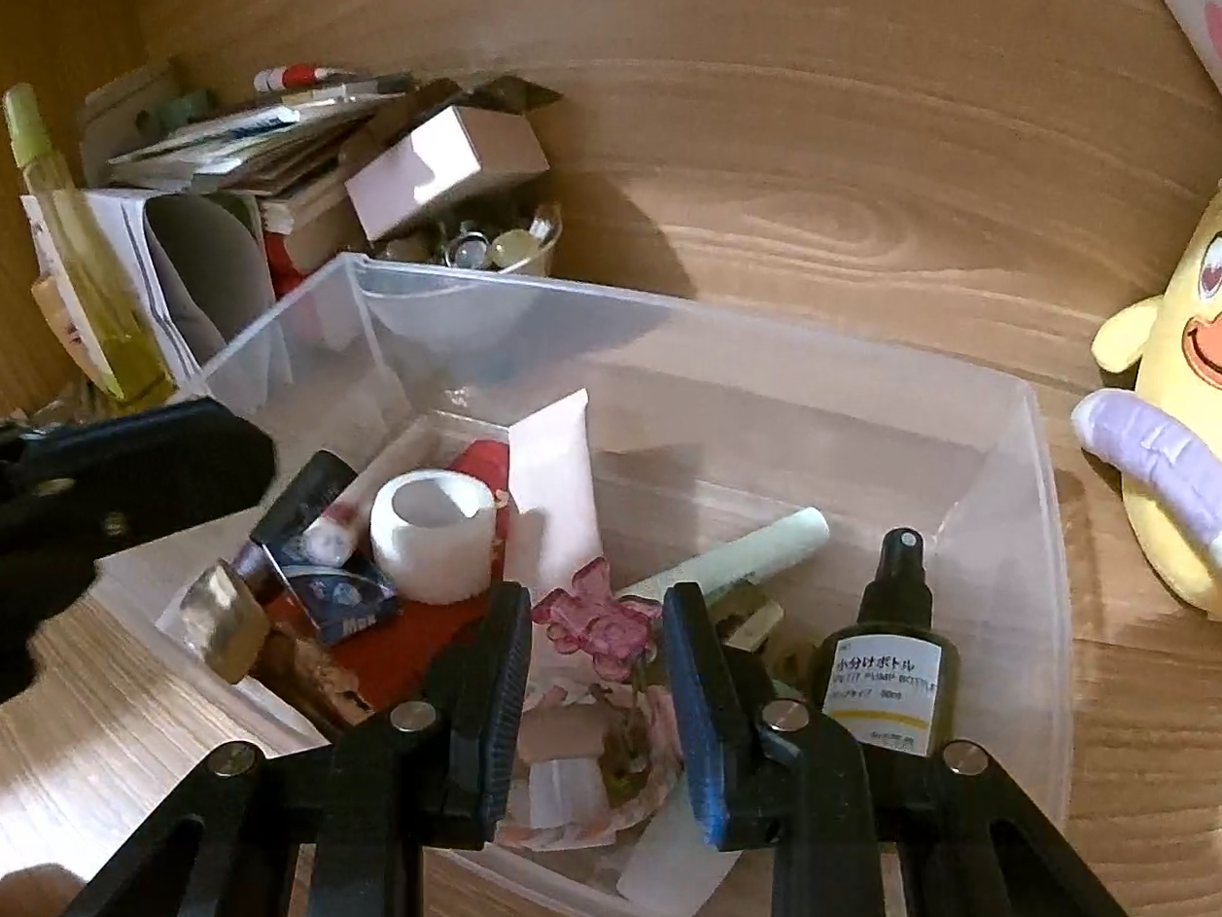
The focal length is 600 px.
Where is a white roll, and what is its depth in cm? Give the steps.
Location: (431, 522)
Opposite edges: (371, 532), (493, 540)
Apparent size = √((493 - 371)² + (540 - 532)²) = 122 px
Real size ≈ 3.6 cm
Distance from the camera = focal length × real size / apparent size = 600 × 3.6 / 122 = 17.7 cm
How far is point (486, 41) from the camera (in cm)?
25.0
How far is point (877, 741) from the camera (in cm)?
11.2
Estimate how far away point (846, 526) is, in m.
0.204
